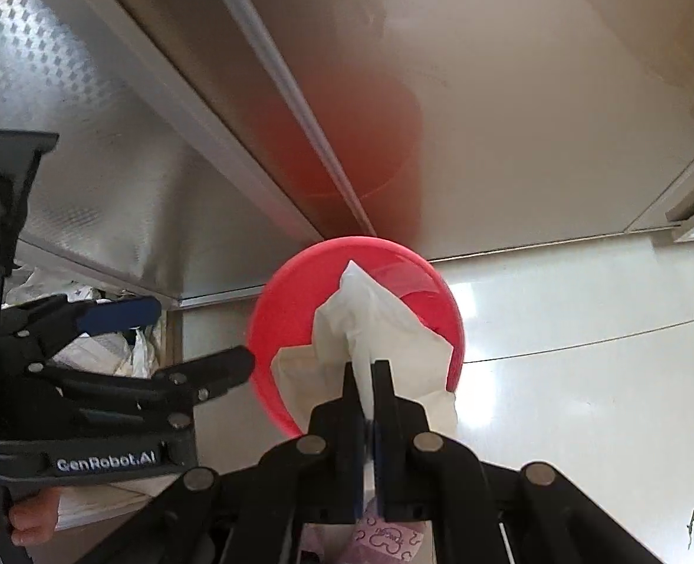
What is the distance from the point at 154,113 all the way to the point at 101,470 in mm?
178

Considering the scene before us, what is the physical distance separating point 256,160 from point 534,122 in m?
0.20

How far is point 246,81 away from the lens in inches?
6.33

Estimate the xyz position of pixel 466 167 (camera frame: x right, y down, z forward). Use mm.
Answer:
(95, -92, 267)

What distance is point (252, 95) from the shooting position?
0.565 ft

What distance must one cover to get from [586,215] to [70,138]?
20.65 inches

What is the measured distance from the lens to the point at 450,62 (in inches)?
6.22

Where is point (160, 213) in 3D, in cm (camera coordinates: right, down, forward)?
(-16.6, -5.9, 28.4)

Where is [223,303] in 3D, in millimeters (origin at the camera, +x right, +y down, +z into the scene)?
(-218, 38, 605)

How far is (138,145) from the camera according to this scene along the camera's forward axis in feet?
0.62

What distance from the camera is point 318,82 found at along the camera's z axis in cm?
16.9

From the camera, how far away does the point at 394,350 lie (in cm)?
12.1

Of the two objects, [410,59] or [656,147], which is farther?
[656,147]

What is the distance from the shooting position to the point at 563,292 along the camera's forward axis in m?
0.49

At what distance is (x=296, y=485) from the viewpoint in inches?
2.53

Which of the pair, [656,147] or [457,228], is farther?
[457,228]

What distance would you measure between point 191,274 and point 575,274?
1.880 feet

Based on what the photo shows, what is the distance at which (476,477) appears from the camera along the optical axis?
2.44 inches

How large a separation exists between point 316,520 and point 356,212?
0.29m

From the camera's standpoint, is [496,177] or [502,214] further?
[502,214]

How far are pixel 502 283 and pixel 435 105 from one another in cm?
38.8

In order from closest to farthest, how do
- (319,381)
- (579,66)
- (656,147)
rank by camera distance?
(319,381), (579,66), (656,147)

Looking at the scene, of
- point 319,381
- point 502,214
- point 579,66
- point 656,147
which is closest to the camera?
point 319,381
